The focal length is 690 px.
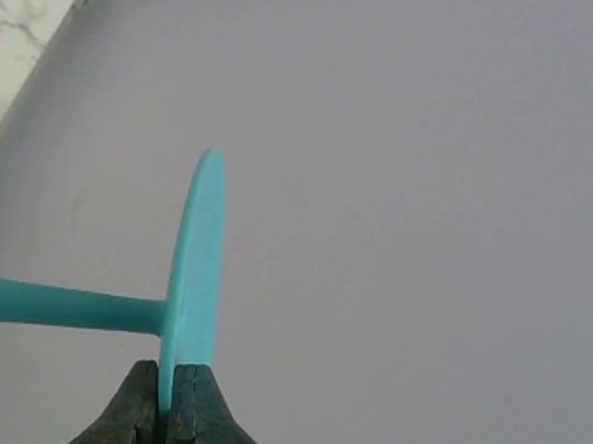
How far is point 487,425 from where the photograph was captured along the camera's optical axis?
1.268 feet

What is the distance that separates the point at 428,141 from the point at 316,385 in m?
0.199

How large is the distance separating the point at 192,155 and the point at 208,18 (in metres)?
0.168

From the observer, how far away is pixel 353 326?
0.437 meters

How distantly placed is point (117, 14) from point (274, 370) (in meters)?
0.429

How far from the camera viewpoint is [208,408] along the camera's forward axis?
0.353 ft

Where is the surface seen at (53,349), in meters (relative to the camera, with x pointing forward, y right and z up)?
(0.464, -0.172, -0.090)

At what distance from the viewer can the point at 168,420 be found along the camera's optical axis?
0.340ft

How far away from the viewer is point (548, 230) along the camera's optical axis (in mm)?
452

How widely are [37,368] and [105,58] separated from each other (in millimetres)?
323

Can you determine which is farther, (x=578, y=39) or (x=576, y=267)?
(x=578, y=39)

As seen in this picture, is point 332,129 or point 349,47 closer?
point 332,129

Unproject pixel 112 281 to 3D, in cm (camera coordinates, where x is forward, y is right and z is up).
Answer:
(49.4, -13.6, -4.4)

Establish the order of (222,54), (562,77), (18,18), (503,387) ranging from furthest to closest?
(222,54) > (18,18) > (562,77) > (503,387)

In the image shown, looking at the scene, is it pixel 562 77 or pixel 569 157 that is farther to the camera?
pixel 562 77

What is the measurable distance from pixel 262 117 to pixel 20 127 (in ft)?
0.713

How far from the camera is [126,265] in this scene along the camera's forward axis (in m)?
0.500

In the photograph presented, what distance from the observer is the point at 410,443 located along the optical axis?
0.388 m

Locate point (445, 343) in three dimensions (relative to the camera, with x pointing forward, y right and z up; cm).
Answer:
(42.0, 8.8, -7.3)

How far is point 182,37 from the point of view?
2.106 feet

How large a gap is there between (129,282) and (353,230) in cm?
16.4

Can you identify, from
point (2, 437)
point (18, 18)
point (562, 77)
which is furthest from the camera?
point (18, 18)

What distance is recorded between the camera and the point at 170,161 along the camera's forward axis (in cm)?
55.4
